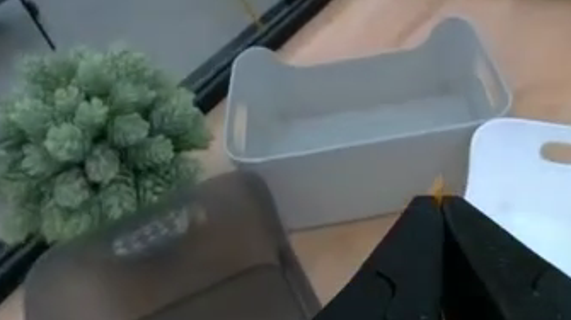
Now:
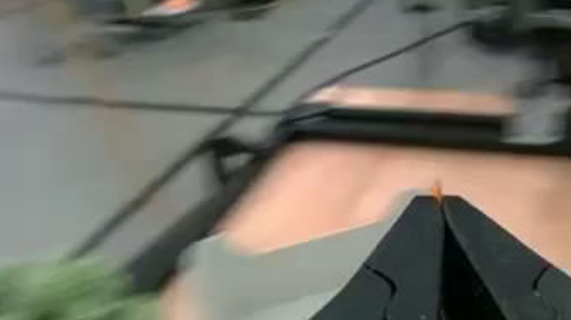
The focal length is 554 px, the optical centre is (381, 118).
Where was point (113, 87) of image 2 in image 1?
out of view
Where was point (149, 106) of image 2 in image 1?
out of view
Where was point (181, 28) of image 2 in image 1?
out of view
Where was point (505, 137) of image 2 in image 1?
out of view
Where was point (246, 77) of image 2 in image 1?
out of view
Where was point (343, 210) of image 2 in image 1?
[399, 37]
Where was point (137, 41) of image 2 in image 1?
out of view
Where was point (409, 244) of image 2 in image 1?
on the gripper
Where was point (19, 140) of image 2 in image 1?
out of view
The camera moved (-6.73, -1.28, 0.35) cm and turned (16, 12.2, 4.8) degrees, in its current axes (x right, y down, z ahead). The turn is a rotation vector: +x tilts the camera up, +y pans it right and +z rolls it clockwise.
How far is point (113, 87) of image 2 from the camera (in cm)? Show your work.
Same point in image 1: out of view, so can't triangulate
Depth ~ 330.8 cm
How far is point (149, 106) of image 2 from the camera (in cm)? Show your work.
Same point in image 1: out of view, so can't triangulate
Depth ~ 301.9 cm
